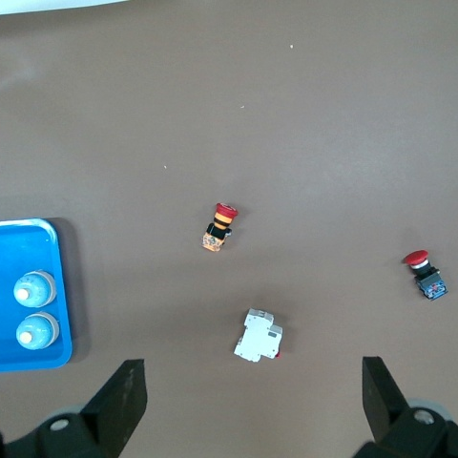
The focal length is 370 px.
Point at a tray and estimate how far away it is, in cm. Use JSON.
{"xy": [7, 248], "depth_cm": 65.6}
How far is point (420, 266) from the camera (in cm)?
59.8
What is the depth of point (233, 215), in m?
0.609
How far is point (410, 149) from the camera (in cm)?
61.2
